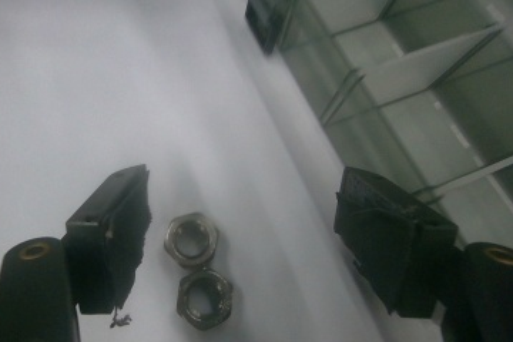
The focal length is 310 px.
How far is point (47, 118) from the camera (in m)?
0.157
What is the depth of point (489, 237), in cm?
13.3
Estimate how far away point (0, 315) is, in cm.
5.0
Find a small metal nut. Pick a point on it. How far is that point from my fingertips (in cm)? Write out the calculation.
Where the fingertips would meet: at (236, 188), depth ≈ 11.2 cm
Small metal nut: at (204, 281), depth ≈ 12.4 cm
Forward = object depth − fingertip depth = 12.4 − 11.2 = 1.2 cm
Right of the fingertips ≈ -1.2 cm
Down from the fingertips ≈ 3.8 cm
Distance = √(forward² + right² + down²) = √(1.2² + (-1.2)² + 3.8²) = 4.2 cm
